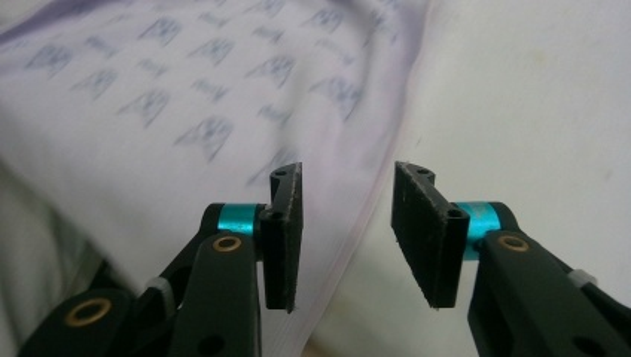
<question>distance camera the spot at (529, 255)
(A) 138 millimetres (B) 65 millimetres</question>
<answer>B</answer>
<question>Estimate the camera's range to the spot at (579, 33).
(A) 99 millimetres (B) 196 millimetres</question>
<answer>B</answer>
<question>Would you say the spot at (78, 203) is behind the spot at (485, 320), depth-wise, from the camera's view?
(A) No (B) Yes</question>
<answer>B</answer>
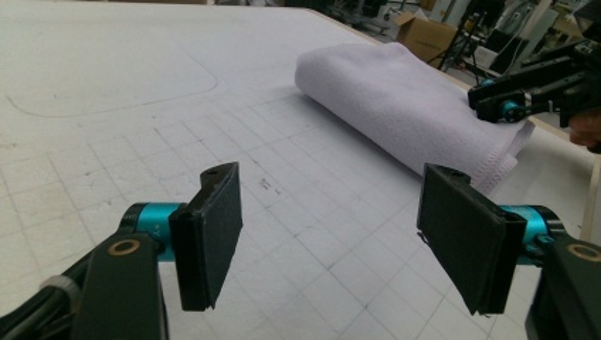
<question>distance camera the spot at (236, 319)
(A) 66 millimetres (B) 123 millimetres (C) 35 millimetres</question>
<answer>B</answer>
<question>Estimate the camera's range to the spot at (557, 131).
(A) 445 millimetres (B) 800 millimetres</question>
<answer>A</answer>
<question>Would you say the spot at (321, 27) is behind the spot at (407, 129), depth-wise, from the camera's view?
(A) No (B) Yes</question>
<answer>B</answer>
